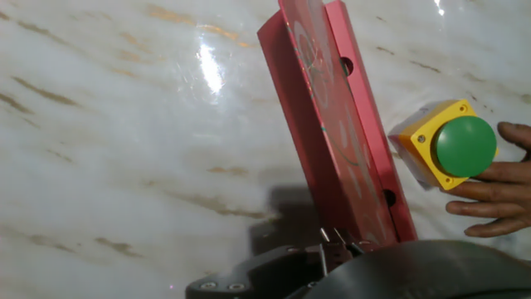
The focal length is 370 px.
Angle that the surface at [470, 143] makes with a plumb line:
85°
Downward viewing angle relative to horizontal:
84°
